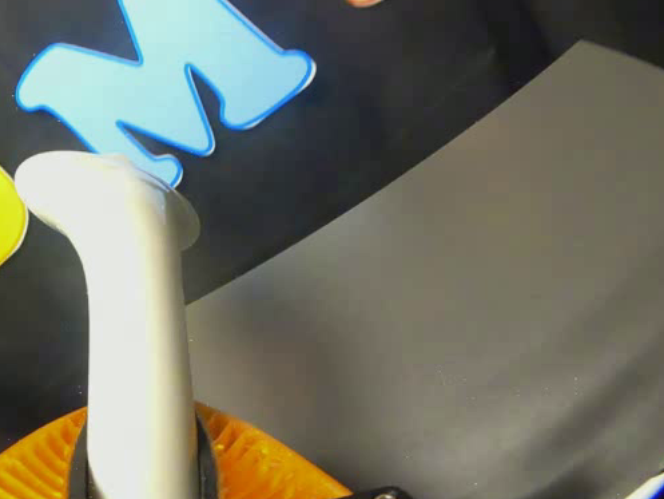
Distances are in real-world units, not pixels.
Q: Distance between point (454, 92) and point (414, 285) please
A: They're about 48.1cm apart.
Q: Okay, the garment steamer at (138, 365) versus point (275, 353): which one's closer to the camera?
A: It looks like the garment steamer at (138, 365) is nearer.
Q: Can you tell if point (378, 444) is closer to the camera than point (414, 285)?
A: Yes.
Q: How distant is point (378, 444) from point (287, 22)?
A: ~55.3cm
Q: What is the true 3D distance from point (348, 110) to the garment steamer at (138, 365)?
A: Best guess: 55.5cm.
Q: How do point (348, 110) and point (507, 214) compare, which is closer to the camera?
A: Point (507, 214) is closest.
